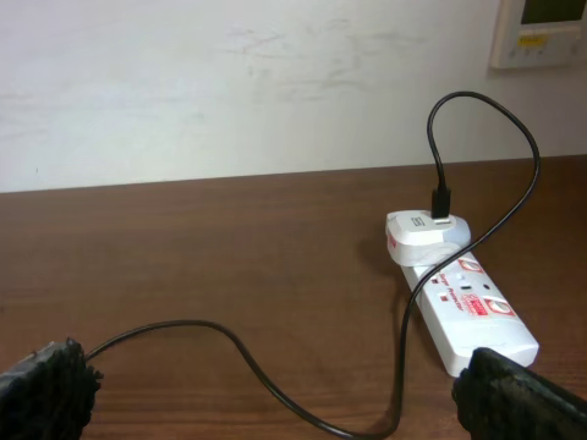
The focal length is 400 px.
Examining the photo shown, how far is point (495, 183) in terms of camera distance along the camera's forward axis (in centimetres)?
56.7

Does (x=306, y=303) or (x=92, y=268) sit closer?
(x=306, y=303)

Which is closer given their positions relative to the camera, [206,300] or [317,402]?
[317,402]

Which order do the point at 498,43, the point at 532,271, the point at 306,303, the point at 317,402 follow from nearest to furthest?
the point at 317,402 → the point at 306,303 → the point at 532,271 → the point at 498,43

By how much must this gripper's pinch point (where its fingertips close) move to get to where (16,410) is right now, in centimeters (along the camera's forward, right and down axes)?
(-2.7, -4.5, -0.1)

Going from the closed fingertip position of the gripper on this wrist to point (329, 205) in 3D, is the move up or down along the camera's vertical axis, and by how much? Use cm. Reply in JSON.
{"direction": "up", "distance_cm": 5.3}

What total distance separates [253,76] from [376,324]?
15.04 inches

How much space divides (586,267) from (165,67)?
0.55 m

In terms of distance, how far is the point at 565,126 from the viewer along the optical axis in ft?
2.04

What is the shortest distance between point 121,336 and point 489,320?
297mm

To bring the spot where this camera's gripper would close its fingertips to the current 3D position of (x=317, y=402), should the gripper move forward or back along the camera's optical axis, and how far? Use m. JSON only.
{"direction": "forward", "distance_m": 0.181}

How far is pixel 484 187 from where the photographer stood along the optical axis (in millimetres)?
561

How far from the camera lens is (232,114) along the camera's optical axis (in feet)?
1.90

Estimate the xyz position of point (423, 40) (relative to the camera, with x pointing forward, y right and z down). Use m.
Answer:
(0.545, 0.177, -0.245)

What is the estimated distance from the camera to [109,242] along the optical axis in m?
0.47

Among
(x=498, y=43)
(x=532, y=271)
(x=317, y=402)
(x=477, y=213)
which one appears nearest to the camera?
(x=317, y=402)

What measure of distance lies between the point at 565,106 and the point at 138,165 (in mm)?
655

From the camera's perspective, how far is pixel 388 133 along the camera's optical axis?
2.004 ft

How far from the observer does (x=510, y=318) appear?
306mm

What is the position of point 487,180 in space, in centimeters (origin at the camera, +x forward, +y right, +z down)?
(58.0, 27.9, -5.7)

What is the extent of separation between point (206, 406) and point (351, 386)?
0.10m

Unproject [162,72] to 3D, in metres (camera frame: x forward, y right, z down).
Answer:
(0.543, -0.183, -0.205)

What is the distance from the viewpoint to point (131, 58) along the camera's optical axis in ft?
1.74

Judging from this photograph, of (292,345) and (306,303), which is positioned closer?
(292,345)

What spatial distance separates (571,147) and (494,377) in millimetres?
702

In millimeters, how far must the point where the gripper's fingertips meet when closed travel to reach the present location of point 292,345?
237

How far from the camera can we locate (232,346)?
1.058 ft
